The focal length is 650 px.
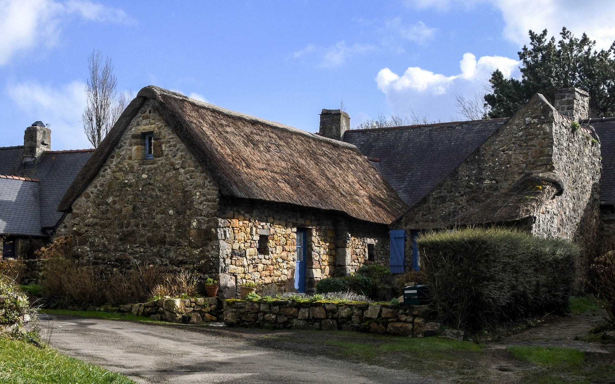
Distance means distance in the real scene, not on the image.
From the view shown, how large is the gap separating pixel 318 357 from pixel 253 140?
9.60 meters

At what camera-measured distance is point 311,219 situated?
1750 centimetres

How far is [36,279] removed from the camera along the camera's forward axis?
17.0m

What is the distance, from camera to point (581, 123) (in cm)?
2111

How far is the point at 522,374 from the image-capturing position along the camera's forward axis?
8.39 m

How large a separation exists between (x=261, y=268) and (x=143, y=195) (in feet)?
11.2

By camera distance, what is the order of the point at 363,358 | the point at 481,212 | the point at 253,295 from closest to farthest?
1. the point at 363,358
2. the point at 253,295
3. the point at 481,212

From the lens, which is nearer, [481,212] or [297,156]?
[481,212]

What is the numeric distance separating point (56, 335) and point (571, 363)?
775cm

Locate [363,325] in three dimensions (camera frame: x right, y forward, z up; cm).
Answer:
(101, 1176, -241)

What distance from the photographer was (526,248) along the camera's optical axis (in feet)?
39.8

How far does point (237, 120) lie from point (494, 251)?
373 inches

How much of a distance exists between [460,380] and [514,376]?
0.85 meters

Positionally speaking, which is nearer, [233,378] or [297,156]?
[233,378]

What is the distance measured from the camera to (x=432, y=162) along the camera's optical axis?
23234 millimetres

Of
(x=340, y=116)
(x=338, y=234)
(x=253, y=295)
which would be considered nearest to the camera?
(x=253, y=295)

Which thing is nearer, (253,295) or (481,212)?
(253,295)

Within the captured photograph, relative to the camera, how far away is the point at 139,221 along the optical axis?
631 inches

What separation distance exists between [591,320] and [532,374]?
5.66m

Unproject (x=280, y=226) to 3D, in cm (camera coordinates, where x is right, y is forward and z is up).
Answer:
(-68, 1644, -88)

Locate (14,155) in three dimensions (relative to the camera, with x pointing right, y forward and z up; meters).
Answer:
(-12.88, 28.70, 1.61)

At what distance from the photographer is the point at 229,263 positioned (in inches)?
586

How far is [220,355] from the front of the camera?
9.11 m
